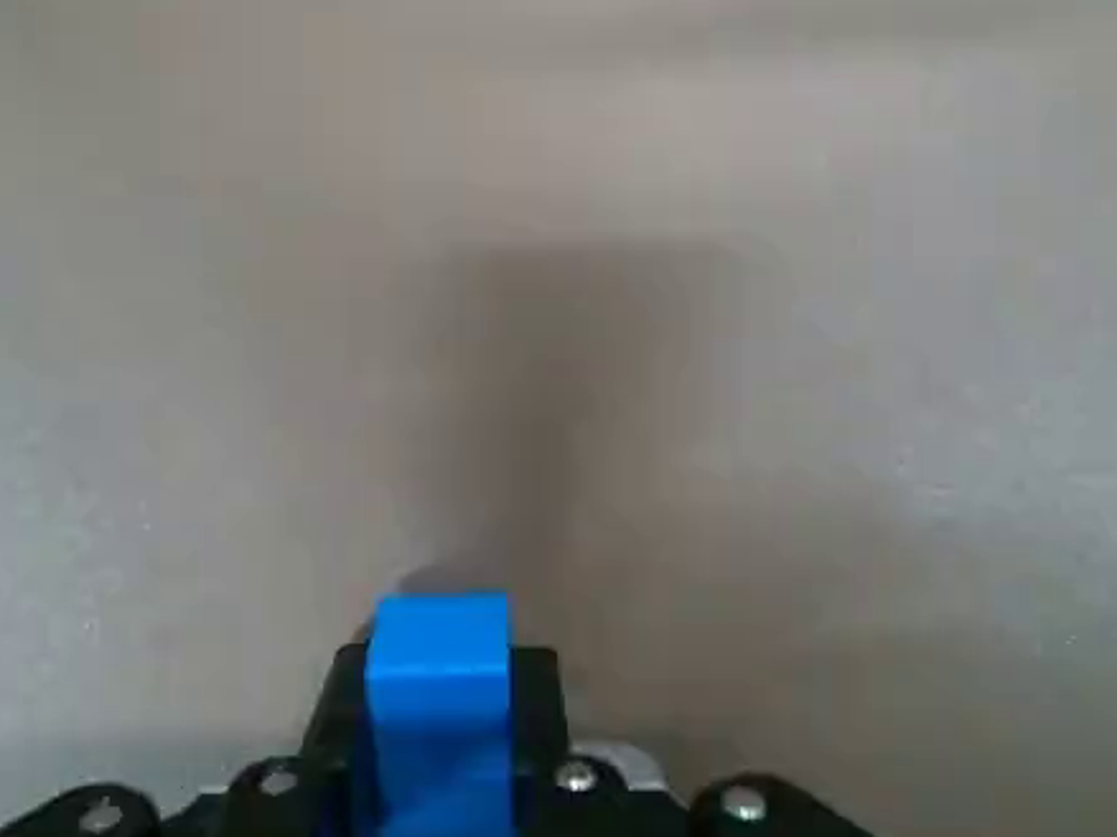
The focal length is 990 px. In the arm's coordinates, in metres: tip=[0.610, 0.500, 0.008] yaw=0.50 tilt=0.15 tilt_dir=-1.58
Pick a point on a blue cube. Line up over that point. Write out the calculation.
Blue cube: at (444, 731)
Going straight down, the gripper lands at: (455, 687)
Error right in the image: about 0.003 m
Error up in the image: about 0.011 m, ignoring height (the point only appears below the landing spot because of the viewpoint)
Image right, in the arm's axes = (cos(yaw), sin(yaw)) = (cos(0.50), sin(0.50)) = (0.878, 0.479)
Image up, in the arm's axes = (-sin(yaw), cos(yaw)) = (-0.479, 0.878)
Move = error right * image right + error up * image up = 0.003 * (0.878, 0.479) + 0.011 * (-0.479, 0.878) = (-0.003, 0.011) m
New position = tip + move = (0.610, 0.500) + (-0.003, 0.011) = (0.607, 0.511) m
Length of the move = sqrt((-0.003)^2 + 0.011^2) = 0.011 m
Lined up to begin with (within 0.02 m)? 0.011 < 0.02, so yes
